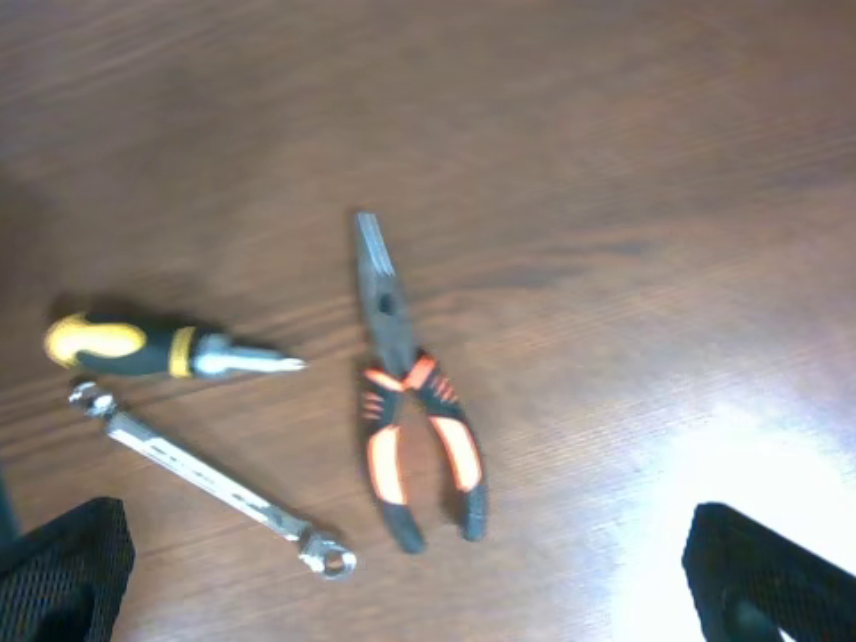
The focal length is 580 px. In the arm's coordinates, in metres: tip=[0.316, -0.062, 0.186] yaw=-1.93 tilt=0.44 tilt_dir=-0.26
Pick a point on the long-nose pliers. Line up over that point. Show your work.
Long-nose pliers: pixel (409, 373)
Where the gripper would land: (426, 396)
Error right in the picture ≈ -0.007 m
Error up in the picture ≈ 0.011 m
Picture right, in the arm's axes = (cos(yaw), sin(yaw)) = (cos(-1.93), sin(-1.93)) = (-0.352, -0.936)
Picture up, in the arm's axes = (-sin(yaw), cos(yaw)) = (0.936, -0.352)
Move = error right × picture right + error up × picture up = -0.007 × (-0.352, -0.936) + 0.011 × (0.936, -0.352) = (0.013, 0.003) m
Goal = tip + move = (0.316, -0.062) + (0.013, 0.003) = (0.329, -0.059) m
Length of the move = √(0.013² + 0.003²) = 0.013 m
Lined up to begin with (within 0.02 m)? 0.013 < 0.02, so yes
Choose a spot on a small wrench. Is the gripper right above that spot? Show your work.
Small wrench: pixel (327, 555)
Where the gripper would land: (426, 396)
Error right in the picture ≈ -0.050 m
Error up in the picture ≈ -0.083 m
Picture right, in the arm's axes = (cos(yaw), sin(yaw)) = (cos(-1.93), sin(-1.93)) = (-0.352, -0.936)
Picture up, in the arm's axes = (-sin(yaw), cos(yaw)) = (0.936, -0.352)
Move = error right × picture right + error up × picture up = -0.050 × (-0.352, -0.936) + (-0.083) × (0.936, -0.352) = (-0.060, 0.076) m
Goal = tip + move = (0.316, -0.062) + (-0.060, 0.076) = (0.256, 0.014) m
Length of the move = √((-0.060)² + 0.076²) = 0.097 m
Lined up (within 0.02 m)? 0.097 ≥ 0.02, so no
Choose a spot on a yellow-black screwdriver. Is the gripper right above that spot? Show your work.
Yellow-black screwdriver: pixel (113, 345)
Where the gripper would land: (426, 396)
Error right in the picture ≈ -0.145 m
Error up in the picture ≈ 0.025 m
Picture right, in the arm's axes = (cos(yaw), sin(yaw)) = (cos(-1.93), sin(-1.93)) = (-0.352, -0.936)
Picture up, in the arm's axes = (-sin(yaw), cos(yaw)) = (0.936, -0.352)
Move = error right × picture right + error up × picture up = -0.145 × (-0.352, -0.936) + 0.025 × (0.936, -0.352) = (0.074, 0.127) m
Goal = tip + move = (0.316, -0.062) + (0.074, 0.127) = (0.390, 0.065) m
Length of the move = √(0.074² + 0.127²) = 0.147 m
Lined up (within 0.02 m)? 0.147 ≥ 0.02, so no
